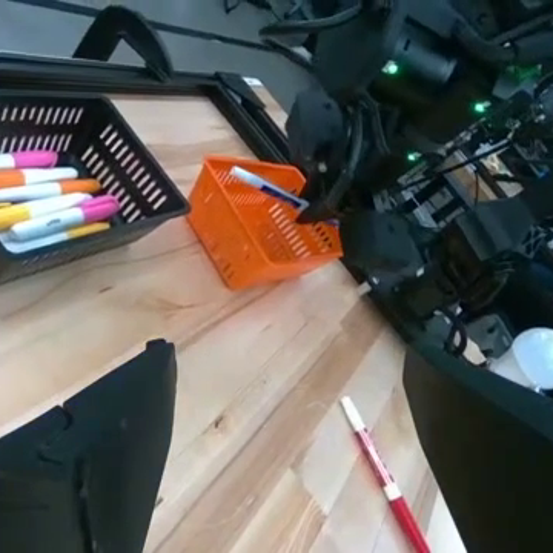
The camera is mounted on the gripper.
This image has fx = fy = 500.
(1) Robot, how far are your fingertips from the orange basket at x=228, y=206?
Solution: 30.6 cm
